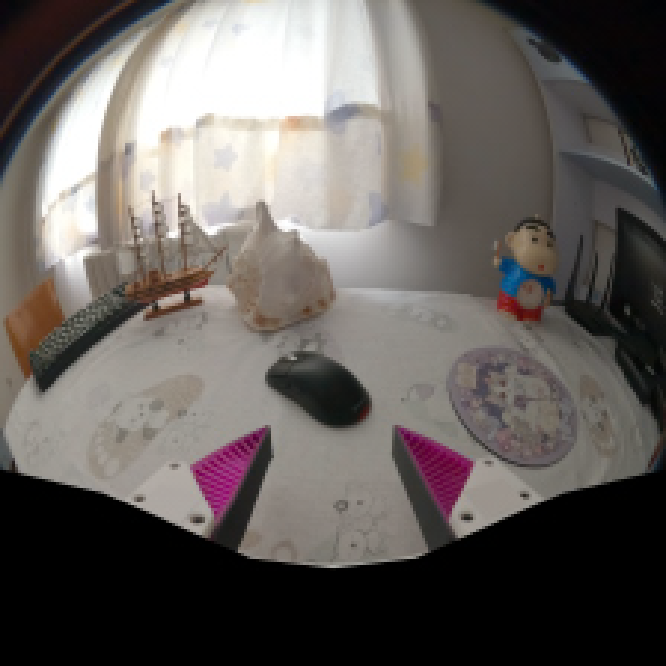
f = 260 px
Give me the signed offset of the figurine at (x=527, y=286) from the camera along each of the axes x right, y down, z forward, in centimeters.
[39.0, -9.0, 40.7]
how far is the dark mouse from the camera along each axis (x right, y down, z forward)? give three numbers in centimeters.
[-1.7, 5.1, 26.4]
